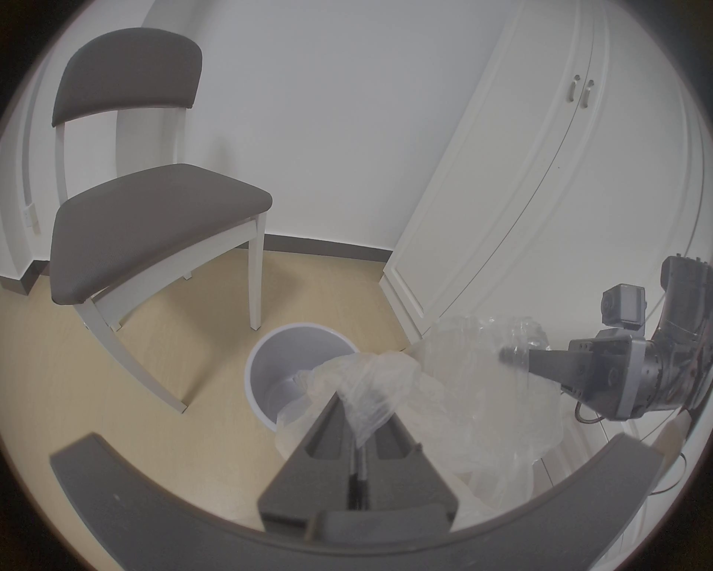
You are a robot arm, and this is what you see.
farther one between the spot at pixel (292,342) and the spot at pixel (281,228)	The spot at pixel (281,228).
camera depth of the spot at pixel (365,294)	927 mm.
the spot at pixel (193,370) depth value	408 mm.
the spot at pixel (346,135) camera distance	656 mm.
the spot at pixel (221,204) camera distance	251 mm.
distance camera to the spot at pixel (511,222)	419 mm.
